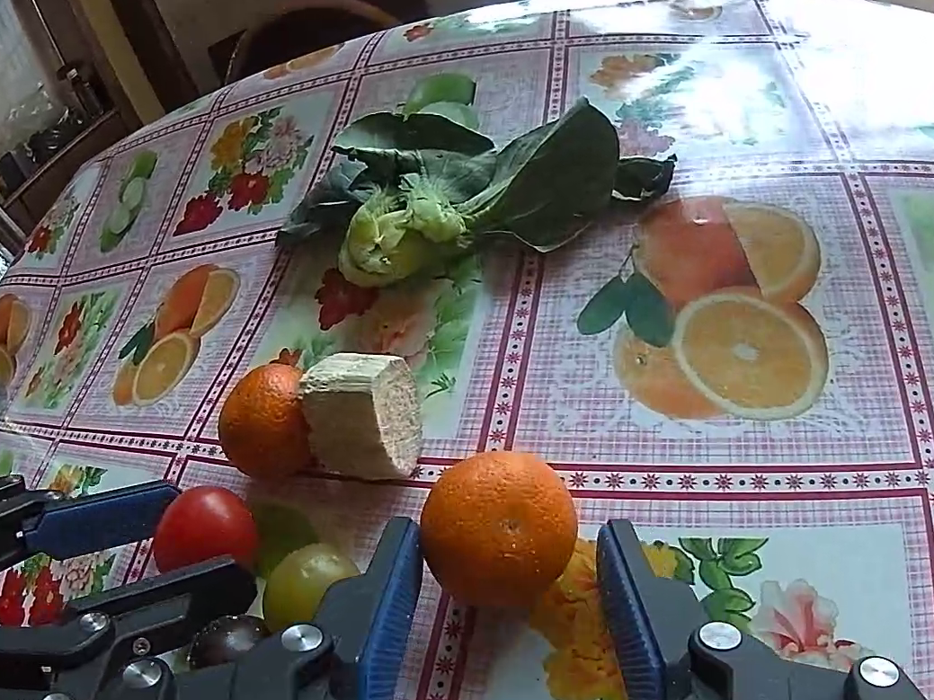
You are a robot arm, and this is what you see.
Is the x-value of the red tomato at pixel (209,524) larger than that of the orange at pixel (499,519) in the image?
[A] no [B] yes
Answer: [A] no
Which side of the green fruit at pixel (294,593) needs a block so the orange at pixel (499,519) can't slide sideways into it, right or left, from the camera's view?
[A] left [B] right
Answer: [B] right
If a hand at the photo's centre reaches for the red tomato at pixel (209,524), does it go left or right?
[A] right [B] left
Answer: [B] left
